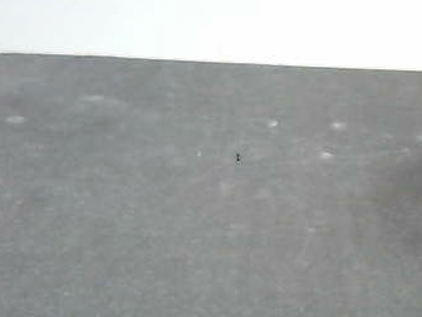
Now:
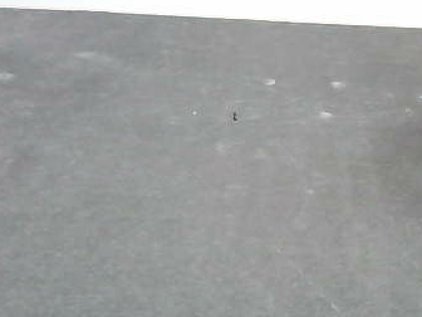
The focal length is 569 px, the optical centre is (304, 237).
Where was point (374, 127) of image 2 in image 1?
[374, 167]
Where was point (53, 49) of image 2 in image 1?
[63, 93]
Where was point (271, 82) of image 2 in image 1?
[274, 124]
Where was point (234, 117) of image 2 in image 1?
[237, 158]
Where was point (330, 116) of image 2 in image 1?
[331, 156]
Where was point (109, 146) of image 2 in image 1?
[117, 187]
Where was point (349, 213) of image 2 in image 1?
[350, 251]
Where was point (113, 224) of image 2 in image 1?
[120, 263]
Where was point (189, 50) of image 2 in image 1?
[194, 93]
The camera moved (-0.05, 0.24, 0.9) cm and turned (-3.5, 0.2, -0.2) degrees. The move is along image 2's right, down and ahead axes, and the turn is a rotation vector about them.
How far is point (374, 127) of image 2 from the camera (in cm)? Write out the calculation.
Same point in image 1: (374, 167)
Lens distortion: small
Corrected for the turn = (374, 167) rotated by (3.5, -0.2, 0.2) degrees = (373, 132)
Parallax in y = 132 − 127 = 5 px, too small to triangulate
Estimated depth ≈ 47.0 cm
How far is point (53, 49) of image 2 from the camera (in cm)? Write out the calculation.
Same point in image 1: (63, 93)
Lens distortion: small
Corrected for the turn = (63, 93) rotated by (3.5, -0.2, 0.2) degrees = (57, 54)
Parallax in y = 54 − 49 = 5 px, too small to triangulate
Estimated depth ≈ 57.6 cm
